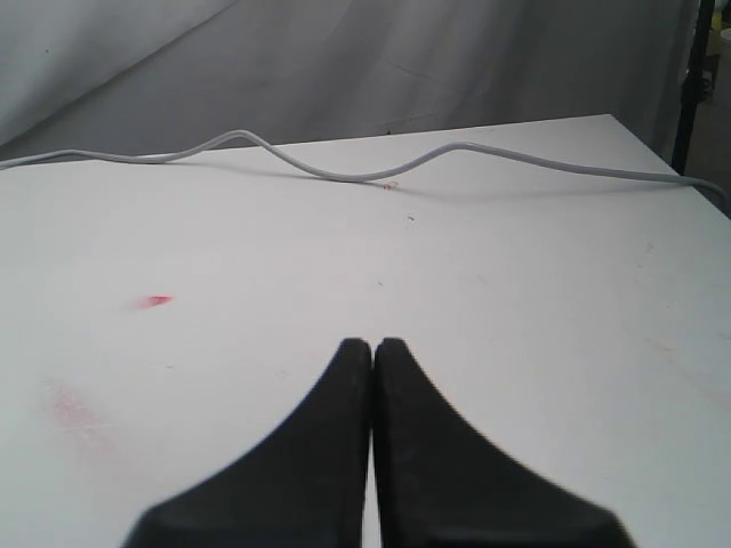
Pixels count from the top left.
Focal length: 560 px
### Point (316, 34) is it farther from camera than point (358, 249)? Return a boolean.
True

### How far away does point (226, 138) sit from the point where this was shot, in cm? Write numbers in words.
Seventy-two centimetres.

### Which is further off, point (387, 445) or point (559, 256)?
Point (559, 256).

